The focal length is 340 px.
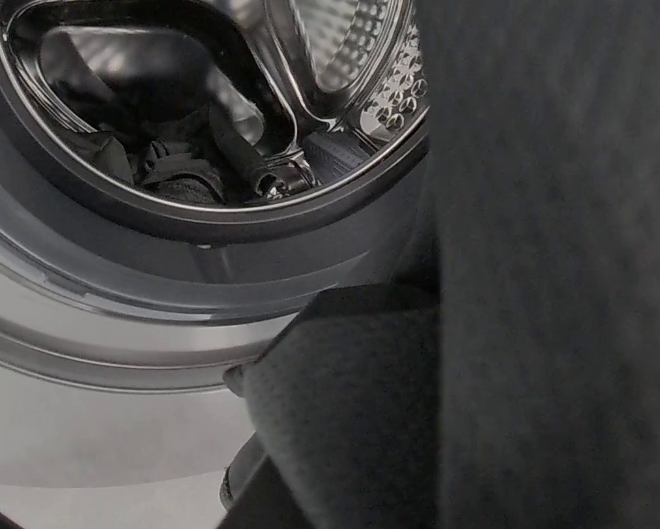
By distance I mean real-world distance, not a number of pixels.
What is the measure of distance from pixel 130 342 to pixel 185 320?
0.036m

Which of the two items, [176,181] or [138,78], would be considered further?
[138,78]

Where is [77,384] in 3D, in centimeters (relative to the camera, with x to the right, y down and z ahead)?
(-14.5, 7.7, 17.7)

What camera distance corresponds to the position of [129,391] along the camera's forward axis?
0.203m

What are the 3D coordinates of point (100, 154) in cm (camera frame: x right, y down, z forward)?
(-21.3, -8.8, 27.0)

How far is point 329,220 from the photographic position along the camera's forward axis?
24.6 centimetres

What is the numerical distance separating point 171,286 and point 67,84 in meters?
0.335

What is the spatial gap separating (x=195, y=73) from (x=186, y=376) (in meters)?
0.322

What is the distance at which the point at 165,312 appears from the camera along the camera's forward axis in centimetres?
17.1

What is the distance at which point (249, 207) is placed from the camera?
0.240 metres

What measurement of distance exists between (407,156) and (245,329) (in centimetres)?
16.9

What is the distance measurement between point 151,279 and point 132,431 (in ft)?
0.505

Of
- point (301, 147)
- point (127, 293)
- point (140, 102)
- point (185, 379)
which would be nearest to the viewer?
point (127, 293)

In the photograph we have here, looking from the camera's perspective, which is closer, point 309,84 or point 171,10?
point 171,10

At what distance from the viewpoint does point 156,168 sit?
0.861 feet

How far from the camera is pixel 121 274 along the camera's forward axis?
0.480 ft

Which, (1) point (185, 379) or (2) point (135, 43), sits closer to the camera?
(1) point (185, 379)

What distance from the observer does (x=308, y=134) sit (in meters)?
0.465

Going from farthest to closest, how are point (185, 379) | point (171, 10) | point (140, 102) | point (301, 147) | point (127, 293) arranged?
point (301, 147)
point (140, 102)
point (171, 10)
point (185, 379)
point (127, 293)

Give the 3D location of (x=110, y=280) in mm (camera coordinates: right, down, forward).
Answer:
(-99, 12, 143)

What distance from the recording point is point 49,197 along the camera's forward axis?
131 millimetres

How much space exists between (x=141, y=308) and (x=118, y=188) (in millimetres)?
73

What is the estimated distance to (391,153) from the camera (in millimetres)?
255
